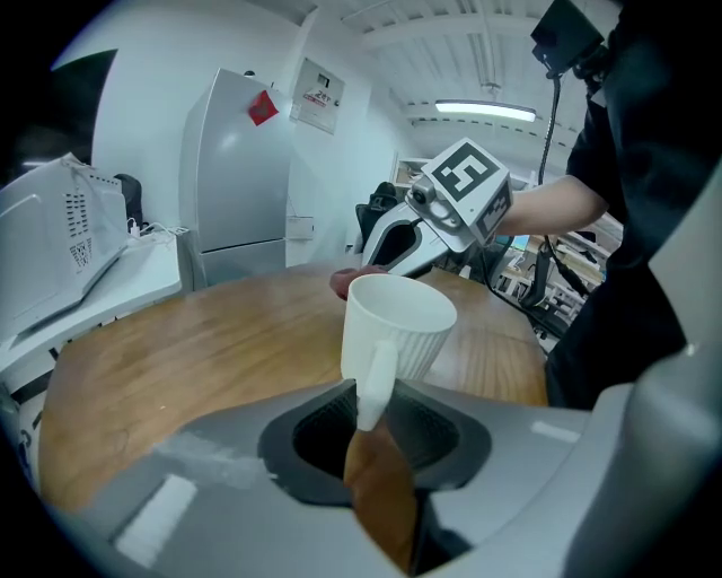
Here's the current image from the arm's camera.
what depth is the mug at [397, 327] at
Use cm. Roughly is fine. Looks like 11cm.
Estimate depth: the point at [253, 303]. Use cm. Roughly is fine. Close to 26cm.
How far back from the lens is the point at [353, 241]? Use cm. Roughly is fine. Maybe 200cm.
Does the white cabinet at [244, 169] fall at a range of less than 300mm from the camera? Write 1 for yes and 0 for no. 0
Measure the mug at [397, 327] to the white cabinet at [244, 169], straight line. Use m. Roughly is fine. About 0.97m.
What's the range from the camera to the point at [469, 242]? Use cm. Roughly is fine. The point at [469, 242] sits about 15cm away.
